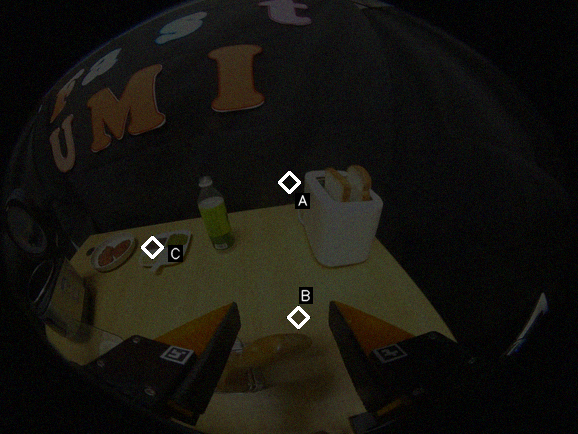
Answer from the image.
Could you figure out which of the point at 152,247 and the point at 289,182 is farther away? point at 289,182
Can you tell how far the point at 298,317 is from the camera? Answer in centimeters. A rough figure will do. 30
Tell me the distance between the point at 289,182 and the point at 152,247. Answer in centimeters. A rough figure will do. 52
